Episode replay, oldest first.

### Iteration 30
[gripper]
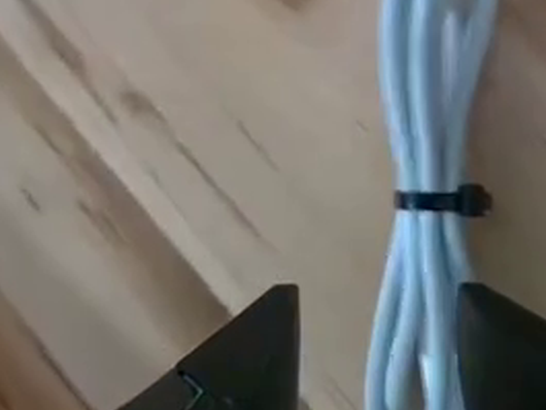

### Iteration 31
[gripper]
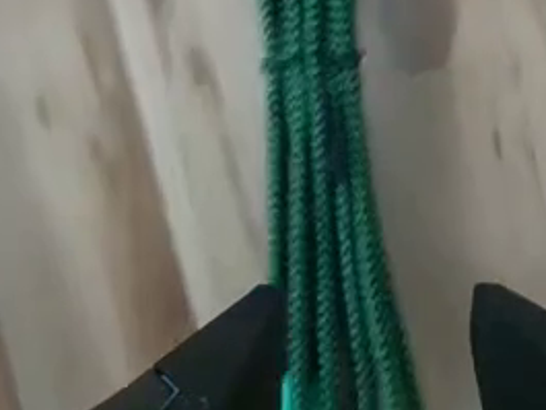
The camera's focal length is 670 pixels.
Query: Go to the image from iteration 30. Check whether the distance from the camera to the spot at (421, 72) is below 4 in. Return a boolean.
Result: false
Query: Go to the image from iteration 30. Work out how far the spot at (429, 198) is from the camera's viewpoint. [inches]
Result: About 5.0 in.
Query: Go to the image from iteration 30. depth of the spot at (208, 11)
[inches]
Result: That's 6.1 in.
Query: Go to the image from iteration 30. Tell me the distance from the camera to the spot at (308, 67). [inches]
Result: 5.9 in from the camera.
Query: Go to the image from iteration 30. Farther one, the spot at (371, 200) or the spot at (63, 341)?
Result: The spot at (63, 341), by depth.
